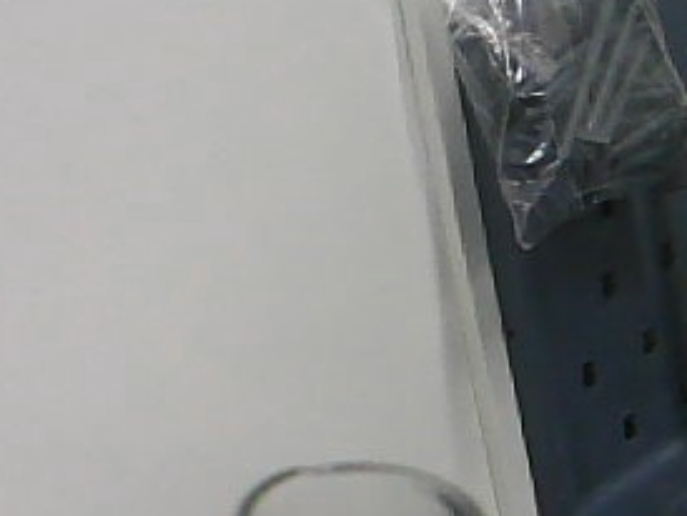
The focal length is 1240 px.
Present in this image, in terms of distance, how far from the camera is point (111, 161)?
0.680 meters

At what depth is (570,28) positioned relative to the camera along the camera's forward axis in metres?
0.803

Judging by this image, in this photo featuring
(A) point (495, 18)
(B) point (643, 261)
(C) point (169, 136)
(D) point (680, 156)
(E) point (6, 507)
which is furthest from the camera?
(B) point (643, 261)

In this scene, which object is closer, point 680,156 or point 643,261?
point 680,156

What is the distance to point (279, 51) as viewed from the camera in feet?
2.454

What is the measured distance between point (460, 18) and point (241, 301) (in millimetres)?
223

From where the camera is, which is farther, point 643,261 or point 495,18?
point 643,261

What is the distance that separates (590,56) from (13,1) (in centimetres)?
36.4

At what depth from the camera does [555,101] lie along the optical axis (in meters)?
0.777

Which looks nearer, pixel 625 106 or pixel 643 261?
pixel 625 106

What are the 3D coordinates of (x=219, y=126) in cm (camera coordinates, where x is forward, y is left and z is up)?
(72.3, 7.1, 7.6)

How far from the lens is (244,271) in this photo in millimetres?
740

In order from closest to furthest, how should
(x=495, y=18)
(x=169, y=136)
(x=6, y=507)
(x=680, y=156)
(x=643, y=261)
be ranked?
(x=6, y=507) < (x=169, y=136) < (x=495, y=18) < (x=680, y=156) < (x=643, y=261)

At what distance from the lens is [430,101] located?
2.678ft

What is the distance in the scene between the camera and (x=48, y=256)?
65.9 centimetres

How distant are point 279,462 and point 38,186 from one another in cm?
23.2

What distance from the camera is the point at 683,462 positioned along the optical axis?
0.939 metres

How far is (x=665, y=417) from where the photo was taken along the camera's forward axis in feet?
3.159

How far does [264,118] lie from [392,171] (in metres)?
0.106

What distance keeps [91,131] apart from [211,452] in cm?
20.2

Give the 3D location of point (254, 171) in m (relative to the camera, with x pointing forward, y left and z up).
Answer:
(0.740, 0.052, 0.051)

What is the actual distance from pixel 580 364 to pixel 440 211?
0.536 ft

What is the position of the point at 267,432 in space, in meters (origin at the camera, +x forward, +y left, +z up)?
(0.758, 0.047, -0.107)
